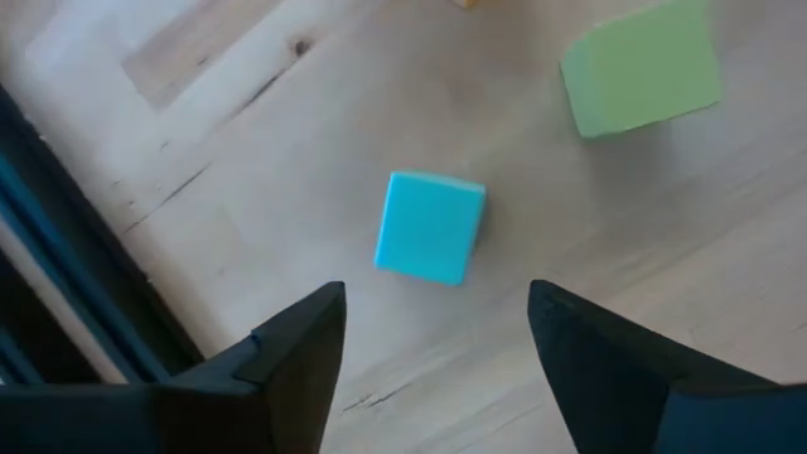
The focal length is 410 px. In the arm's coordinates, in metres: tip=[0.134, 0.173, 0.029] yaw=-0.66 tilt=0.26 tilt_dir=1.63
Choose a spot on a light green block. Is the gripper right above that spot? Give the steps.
Light green block: at (639, 64)
Going straight down, the gripper lands at: (450, 279)
Error right in the picture ~ 0.050 m
Error up in the picture ~ 0.061 m
Picture right, in the arm's axes = (cos(yaw), sin(yaw)) = (cos(-0.66), sin(-0.66)) = (0.790, -0.613)
Picture up, in the arm's axes = (-sin(yaw), cos(yaw)) = (0.613, 0.790)
Move = error right * picture right + error up * picture up = 0.050 * (0.790, -0.613) + 0.061 * (0.613, 0.790) = (0.077, 0.018) m
New position = tip + move = (0.134, 0.173) + (0.077, 0.018) = (0.211, 0.191) m
Distance to move = sqrt(0.077**2 + 0.018**2) = 0.079 m
Lined up (within 0.02 m)? 0.079 >= 0.02, so no
